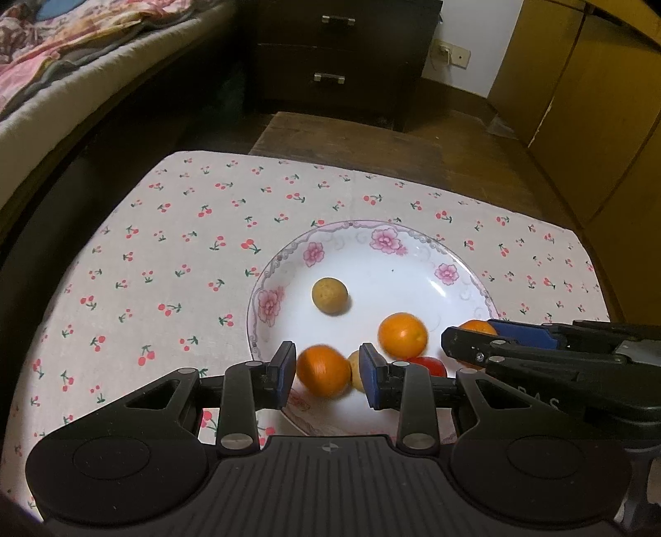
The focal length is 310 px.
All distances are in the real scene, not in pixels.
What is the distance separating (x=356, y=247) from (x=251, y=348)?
0.125 meters

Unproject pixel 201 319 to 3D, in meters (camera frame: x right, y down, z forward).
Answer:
(-0.095, 0.032, 0.219)

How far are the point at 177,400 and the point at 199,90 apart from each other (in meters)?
0.690

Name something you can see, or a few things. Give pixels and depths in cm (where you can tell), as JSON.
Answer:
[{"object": "blurred orange", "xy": [323, 371], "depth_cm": 16.8}, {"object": "cherry-print cloth", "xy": [186, 248], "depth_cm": 25.6}, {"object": "red tomato", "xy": [430, 366]}, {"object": "brown longan", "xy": [329, 296], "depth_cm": 21.7}, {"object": "dark drawer cabinet", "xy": [339, 54], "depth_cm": 73.8}]

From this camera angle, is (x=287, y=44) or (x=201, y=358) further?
(x=287, y=44)

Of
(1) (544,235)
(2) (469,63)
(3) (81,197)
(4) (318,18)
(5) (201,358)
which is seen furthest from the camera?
(2) (469,63)

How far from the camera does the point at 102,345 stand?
189mm

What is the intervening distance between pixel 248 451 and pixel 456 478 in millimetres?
43

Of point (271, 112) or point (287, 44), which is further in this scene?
point (271, 112)

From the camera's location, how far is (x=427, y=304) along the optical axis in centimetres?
24.5

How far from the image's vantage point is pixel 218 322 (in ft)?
0.722

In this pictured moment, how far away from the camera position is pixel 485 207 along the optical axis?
13.05 inches

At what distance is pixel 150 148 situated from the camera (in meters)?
0.406

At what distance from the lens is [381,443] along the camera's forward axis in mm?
60

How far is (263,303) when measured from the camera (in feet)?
0.672

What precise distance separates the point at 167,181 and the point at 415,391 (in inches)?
13.27

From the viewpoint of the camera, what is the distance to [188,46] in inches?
16.97

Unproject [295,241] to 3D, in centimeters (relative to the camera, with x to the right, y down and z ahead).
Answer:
(-2.4, -2.8, 23.2)
